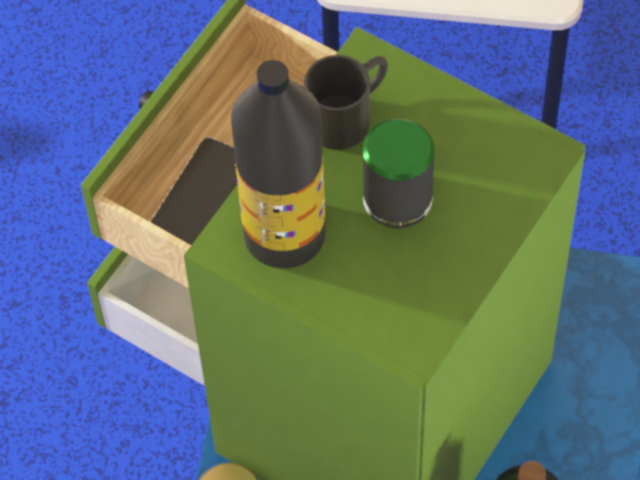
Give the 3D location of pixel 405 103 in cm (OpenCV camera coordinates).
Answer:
(9.4, -15.0, 242.2)

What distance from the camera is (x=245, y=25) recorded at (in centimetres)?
254.4

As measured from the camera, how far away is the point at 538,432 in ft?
9.202

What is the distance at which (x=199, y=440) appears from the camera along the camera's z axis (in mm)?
3703

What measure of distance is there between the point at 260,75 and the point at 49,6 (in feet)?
6.987

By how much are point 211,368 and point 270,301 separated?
0.280 m

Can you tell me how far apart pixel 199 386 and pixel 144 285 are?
1.016m

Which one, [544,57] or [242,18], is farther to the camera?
[544,57]

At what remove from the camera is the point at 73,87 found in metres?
4.047

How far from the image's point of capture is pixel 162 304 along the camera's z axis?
2742 millimetres

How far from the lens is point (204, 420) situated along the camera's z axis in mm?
3720

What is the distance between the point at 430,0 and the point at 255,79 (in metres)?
1.026

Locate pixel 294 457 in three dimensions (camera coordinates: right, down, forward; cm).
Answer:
(-3.1, 26.1, 264.3)

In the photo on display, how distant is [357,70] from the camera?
7.753ft

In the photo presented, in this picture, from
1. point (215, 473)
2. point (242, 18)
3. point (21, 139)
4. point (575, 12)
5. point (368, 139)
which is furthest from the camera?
point (21, 139)

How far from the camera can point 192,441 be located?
370.2 cm

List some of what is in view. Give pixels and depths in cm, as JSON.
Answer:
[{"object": "can", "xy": [398, 173], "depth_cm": 225.2}, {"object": "phone", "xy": [198, 191], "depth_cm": 251.0}]

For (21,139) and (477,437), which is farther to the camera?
(21,139)
